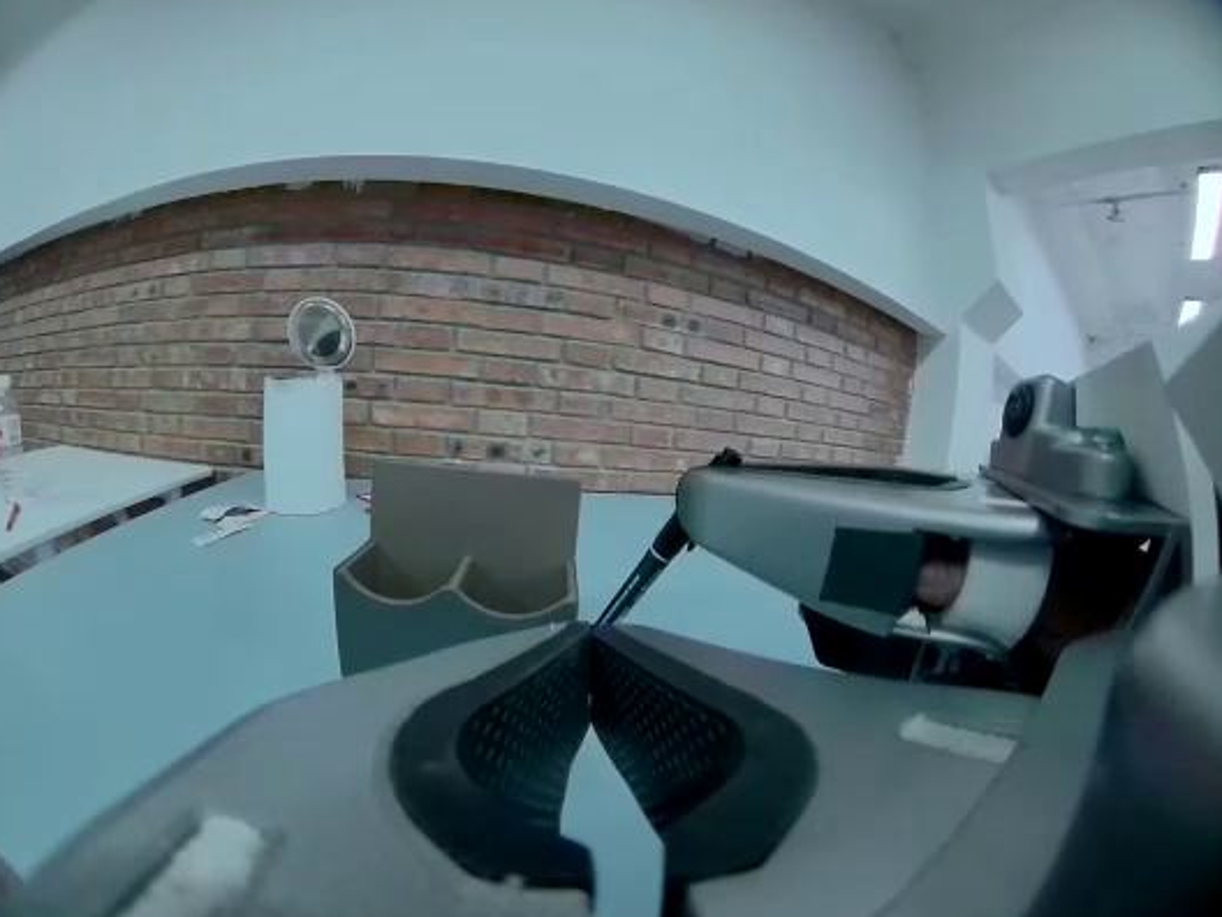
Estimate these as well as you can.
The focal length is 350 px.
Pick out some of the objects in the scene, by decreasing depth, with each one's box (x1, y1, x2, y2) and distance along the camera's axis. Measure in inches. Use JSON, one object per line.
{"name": "round mirror", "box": [287, 296, 356, 371], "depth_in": 19.8}
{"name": "white cylinder", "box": [264, 373, 347, 514], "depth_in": 17.7}
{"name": "gray storage box", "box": [333, 461, 581, 676], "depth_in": 9.3}

